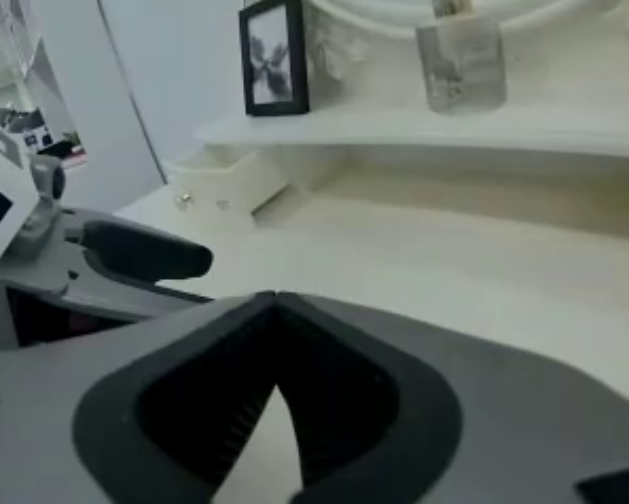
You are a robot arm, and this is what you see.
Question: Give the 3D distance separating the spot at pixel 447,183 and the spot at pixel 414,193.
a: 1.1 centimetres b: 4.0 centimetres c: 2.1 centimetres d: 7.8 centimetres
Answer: b

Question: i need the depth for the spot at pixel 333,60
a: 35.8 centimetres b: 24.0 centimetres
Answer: a

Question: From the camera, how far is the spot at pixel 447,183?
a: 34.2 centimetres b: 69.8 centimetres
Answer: a

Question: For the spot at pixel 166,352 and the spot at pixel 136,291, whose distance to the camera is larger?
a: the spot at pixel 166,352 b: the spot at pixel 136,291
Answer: b

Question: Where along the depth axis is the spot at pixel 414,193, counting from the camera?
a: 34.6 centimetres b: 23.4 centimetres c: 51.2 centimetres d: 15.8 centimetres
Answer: a

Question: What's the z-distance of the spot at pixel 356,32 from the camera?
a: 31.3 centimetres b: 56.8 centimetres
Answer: a

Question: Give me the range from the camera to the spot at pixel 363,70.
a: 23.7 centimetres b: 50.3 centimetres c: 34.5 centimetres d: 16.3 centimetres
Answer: c

